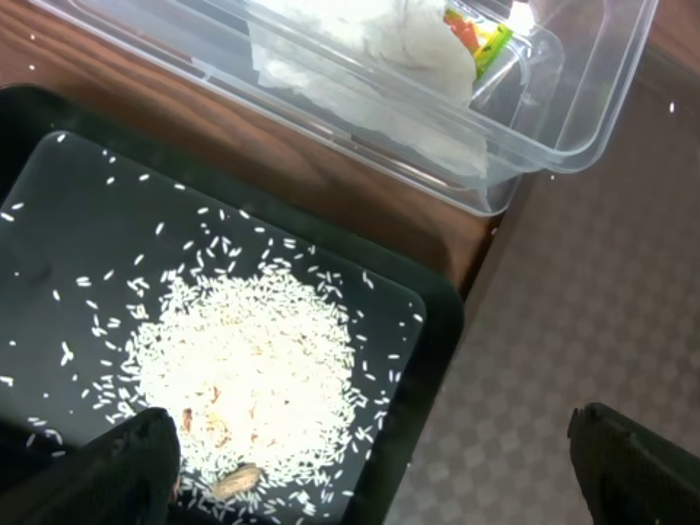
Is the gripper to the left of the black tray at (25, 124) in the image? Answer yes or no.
No.
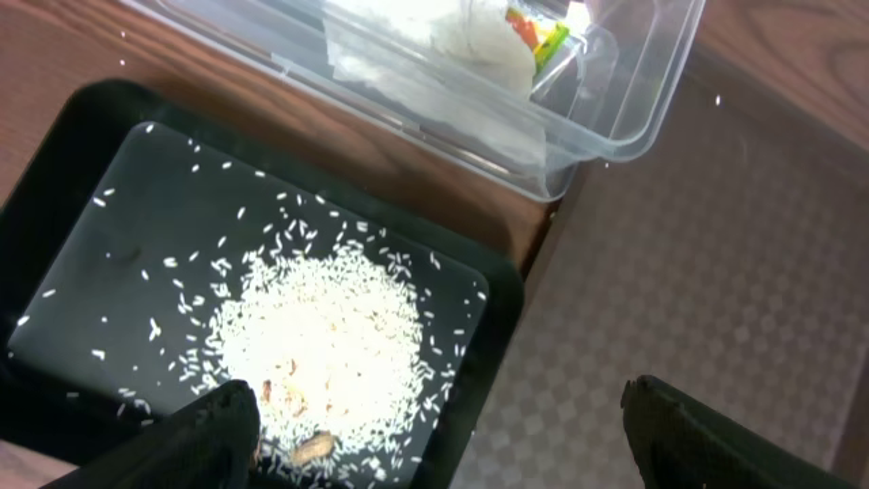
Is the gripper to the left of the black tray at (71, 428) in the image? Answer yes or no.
No.
